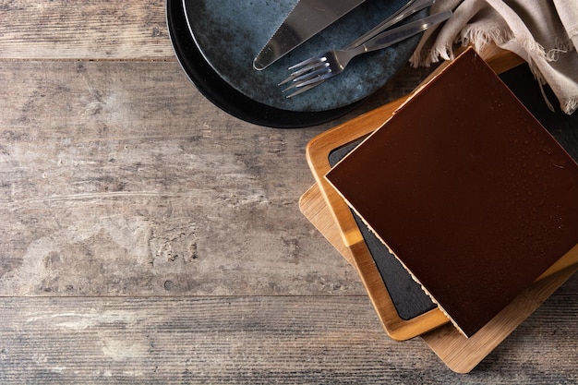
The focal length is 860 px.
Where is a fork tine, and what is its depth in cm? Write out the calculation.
Location: (306, 69)
Edges: (278, 84), (326, 59)
Size in the image = sqrt((326 - 278)^2 + (84 - 59)^2) = 54 px
Physical size ≈ 5.4 cm
Distance from the camera = focal length * physical size / size in the image = 860 * 5.4 / 54 = 86.0 cm
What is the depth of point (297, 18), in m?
0.857
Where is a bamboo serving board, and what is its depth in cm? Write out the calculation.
Location: (351, 227)
Edges: (376, 111), (392, 338)
Size in the image = sqrt((392 - 376)^2 + (338 - 111)^2) = 228 px
Physical size ≈ 23.7 cm
Distance from the camera = focal length * physical size / size in the image = 860 * 23.7 / 228 = 89.4 cm
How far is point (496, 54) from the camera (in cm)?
90.5
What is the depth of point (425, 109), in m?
0.819
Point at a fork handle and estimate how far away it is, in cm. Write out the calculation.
Location: (402, 32)
Edges: (355, 51), (451, 13)
Size in the image = sqrt((451 - 355)^2 + (51 - 13)^2) = 103 px
Physical size ≈ 10.4 cm
Distance from the camera = focal length * physical size / size in the image = 860 * 10.4 / 103 = 86.8 cm
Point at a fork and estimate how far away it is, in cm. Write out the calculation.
Location: (342, 57)
Edges: (279, 85), (451, 11)
Size in the image = sqrt((451 - 279)^2 + (85 - 11)^2) = 187 px
Physical size ≈ 18.8 cm
Distance from the camera = focal length * physical size / size in the image = 860 * 18.8 / 187 = 86.5 cm
